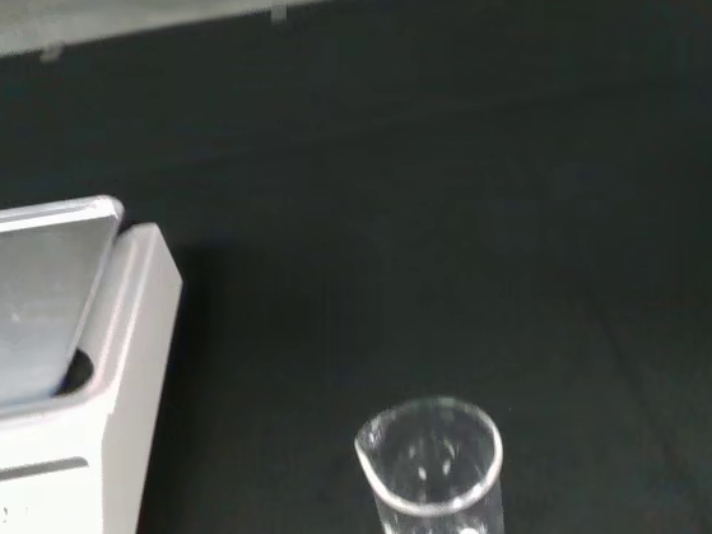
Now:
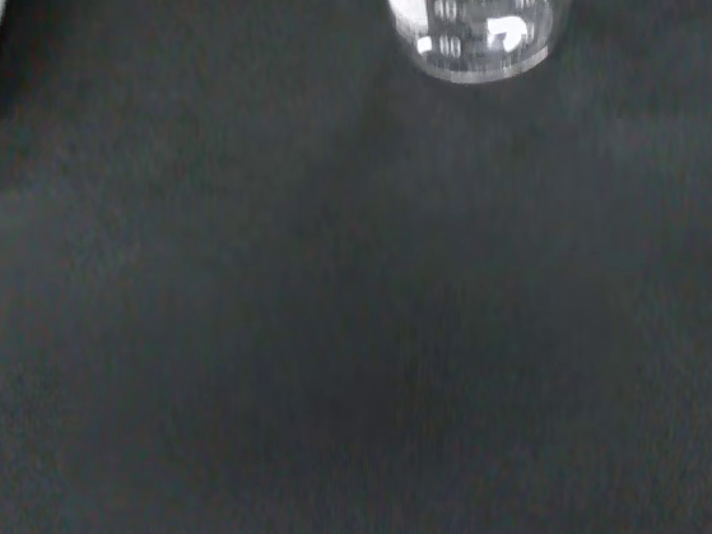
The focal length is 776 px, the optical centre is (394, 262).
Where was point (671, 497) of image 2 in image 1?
out of view
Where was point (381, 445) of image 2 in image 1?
out of view
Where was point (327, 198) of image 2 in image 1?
out of view
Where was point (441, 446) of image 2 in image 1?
out of view
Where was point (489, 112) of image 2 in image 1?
out of view
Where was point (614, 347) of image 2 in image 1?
out of view
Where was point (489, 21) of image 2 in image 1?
out of view
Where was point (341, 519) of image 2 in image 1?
out of view
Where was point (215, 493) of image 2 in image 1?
out of view
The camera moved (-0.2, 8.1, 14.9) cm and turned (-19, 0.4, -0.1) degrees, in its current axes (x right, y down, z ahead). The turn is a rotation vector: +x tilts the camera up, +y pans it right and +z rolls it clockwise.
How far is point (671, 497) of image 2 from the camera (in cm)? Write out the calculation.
Same point in image 1: out of view, so can't triangulate
Estimated depth ≈ 14.8 cm
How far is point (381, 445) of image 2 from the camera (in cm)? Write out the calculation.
Same point in image 1: out of view, so can't triangulate
Estimated depth ≈ 16.0 cm
